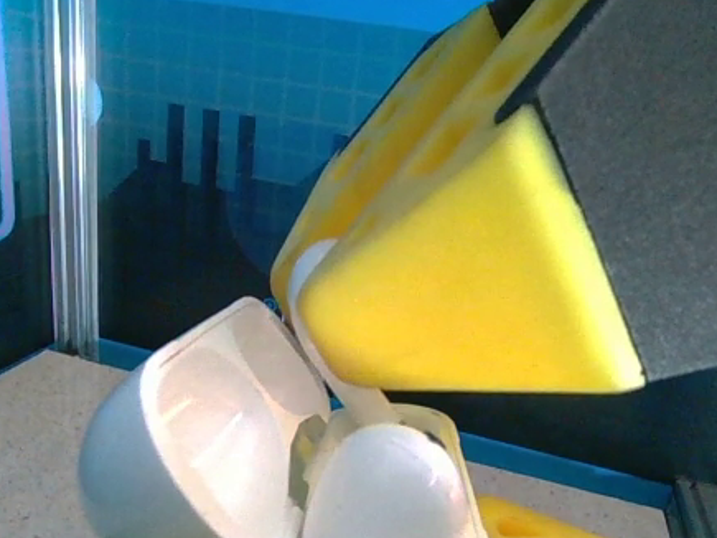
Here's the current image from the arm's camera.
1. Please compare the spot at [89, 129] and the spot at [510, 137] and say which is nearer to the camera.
The spot at [510, 137]
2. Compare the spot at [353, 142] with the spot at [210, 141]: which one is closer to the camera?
The spot at [353, 142]
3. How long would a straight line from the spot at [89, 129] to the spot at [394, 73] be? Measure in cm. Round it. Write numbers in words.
Thirty-six centimetres
